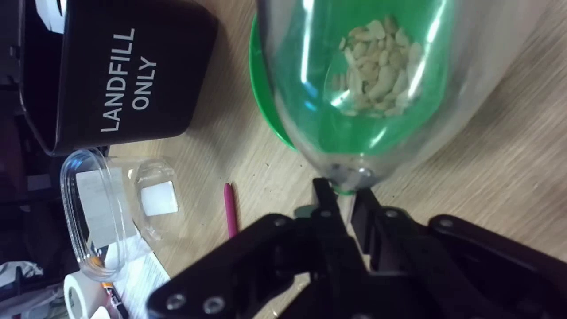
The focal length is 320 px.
depth of the black bin located at (132, 79)
(Unit: inches) Use a full sentence. The camera depth at the black bin located at (132, 79) is 12.9 inches.
depth of the pink pen located at (230, 208)
(Unit: inches) Use a full sentence. The camera depth at the pink pen located at (230, 208) is 16.5 inches.
depth of the green bowl located at (262, 88)
(Unit: inches) Use a full sentence. The camera depth at the green bowl located at (262, 88) is 10.6 inches.
depth of the surface at (239, 37)
(Unit: inches) Use a full sentence. The camera depth at the surface at (239, 37) is 15.1 inches.
depth of the surface at (545, 278)
(Unit: inches) Use a full sentence. The camera depth at the surface at (545, 278) is 3.6 inches.
depth of the surface at (148, 187)
(Unit: inches) Use a full sentence. The camera depth at the surface at (148, 187) is 22.2 inches.
